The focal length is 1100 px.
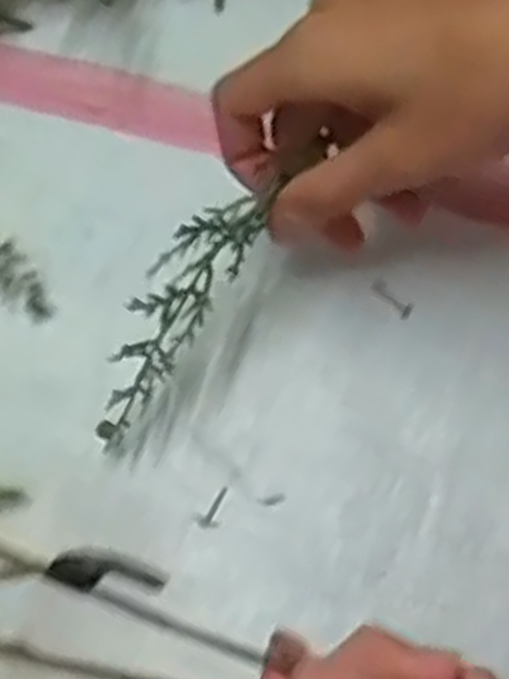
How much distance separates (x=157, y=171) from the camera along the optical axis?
1.468 ft

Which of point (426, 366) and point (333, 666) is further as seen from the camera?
point (426, 366)

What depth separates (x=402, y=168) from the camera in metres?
0.351

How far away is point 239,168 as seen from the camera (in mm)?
406

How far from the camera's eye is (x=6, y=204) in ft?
1.539

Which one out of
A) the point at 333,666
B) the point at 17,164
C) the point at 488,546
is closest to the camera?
the point at 333,666

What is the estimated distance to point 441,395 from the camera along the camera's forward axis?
1.414 ft

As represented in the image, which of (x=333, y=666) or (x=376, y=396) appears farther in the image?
(x=376, y=396)

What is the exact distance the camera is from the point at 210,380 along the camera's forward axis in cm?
44.2

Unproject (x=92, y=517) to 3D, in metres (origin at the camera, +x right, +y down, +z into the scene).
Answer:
(-0.062, 0.067, 0.431)

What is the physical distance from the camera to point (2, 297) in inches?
17.81

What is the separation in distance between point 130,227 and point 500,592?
202 mm

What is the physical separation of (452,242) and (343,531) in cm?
12.1

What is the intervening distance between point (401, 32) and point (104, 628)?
23.9cm

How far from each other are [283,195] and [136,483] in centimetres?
12.9

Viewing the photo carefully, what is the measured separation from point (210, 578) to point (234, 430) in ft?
0.183

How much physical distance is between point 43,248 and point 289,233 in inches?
4.65

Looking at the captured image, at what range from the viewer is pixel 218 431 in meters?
0.436

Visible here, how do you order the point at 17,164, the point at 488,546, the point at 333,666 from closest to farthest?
the point at 333,666
the point at 488,546
the point at 17,164

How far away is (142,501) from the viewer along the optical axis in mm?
433

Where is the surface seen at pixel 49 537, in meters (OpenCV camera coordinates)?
(-0.078, 0.074, 0.429)

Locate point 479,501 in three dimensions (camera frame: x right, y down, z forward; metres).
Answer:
(0.085, 0.061, 0.422)
